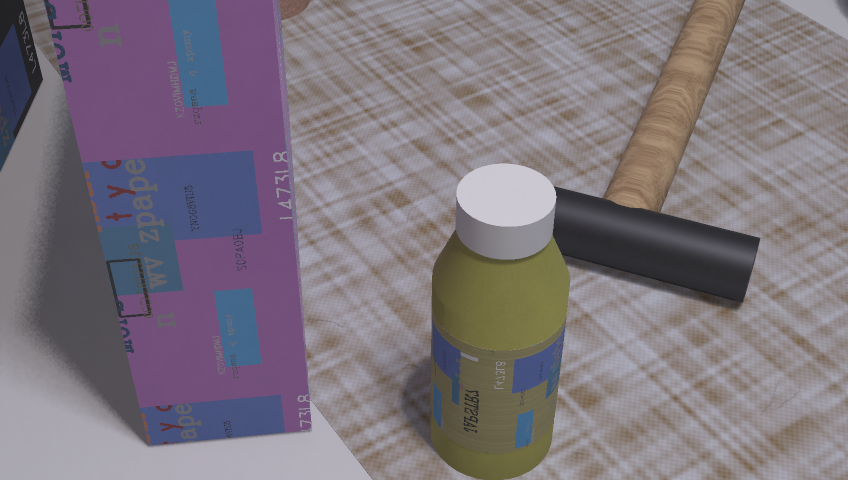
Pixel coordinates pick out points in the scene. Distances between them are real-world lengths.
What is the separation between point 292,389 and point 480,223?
0.351 feet

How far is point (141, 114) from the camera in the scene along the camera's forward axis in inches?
13.07

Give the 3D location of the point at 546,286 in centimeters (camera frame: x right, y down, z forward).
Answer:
(3.8, 1.4, 36.5)

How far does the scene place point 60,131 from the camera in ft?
1.862

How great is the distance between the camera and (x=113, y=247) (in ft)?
1.189

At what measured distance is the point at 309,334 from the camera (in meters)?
0.467

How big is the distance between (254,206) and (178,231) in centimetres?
2.5

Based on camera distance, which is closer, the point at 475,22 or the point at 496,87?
the point at 496,87

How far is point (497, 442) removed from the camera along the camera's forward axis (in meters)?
0.401

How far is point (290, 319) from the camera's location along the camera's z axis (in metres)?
0.392

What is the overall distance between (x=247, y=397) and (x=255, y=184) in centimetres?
9.5

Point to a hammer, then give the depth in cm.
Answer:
(650, 174), 50.4 cm

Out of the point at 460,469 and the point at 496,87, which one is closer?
the point at 460,469

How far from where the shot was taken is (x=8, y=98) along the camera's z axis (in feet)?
1.810

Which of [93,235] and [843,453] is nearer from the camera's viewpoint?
[843,453]

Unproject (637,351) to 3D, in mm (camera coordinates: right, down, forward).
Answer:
(83, 43, 461)

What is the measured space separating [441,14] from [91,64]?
351 mm

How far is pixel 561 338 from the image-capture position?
0.385 metres
